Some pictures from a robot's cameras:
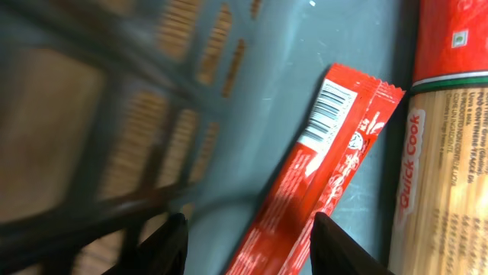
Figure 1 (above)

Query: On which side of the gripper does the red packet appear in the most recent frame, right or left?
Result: right
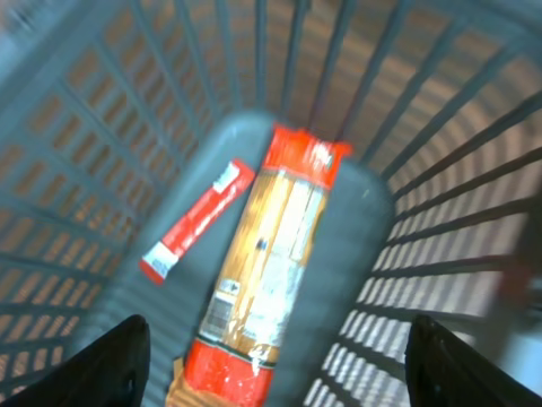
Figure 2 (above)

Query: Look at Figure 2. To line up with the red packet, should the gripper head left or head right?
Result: left
